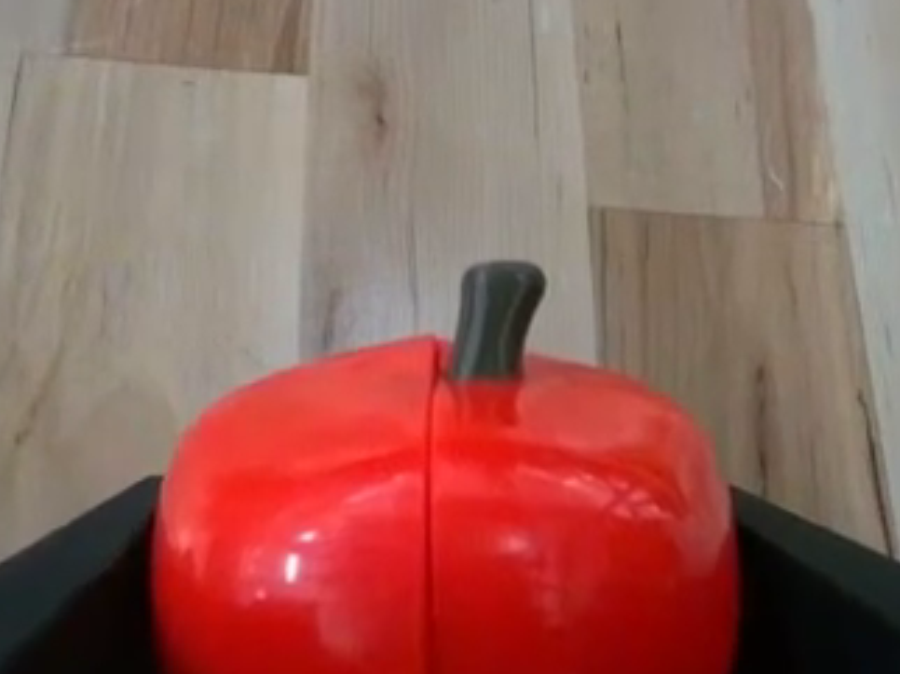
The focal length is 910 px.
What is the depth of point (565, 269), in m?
0.135
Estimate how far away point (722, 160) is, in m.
0.145
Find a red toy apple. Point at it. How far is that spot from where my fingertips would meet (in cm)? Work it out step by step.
Where the fingertips would meet: pixel (447, 524), depth ~ 11.0 cm
Red toy apple: pixel (448, 549), depth ~ 7.0 cm
Ahead = object depth - fingertip depth = 7.0 - 11.0 = -4.0 cm
Right of the fingertips ~ -0.3 cm
Down from the fingertips ~ -0.5 cm
Total distance = sqrt(ahead**2 + right**2 + down**2) = sqrt((-4.0)**2 + (-0.3)**2 + (-0.5)**2) = 4.0 cm
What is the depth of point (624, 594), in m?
0.072
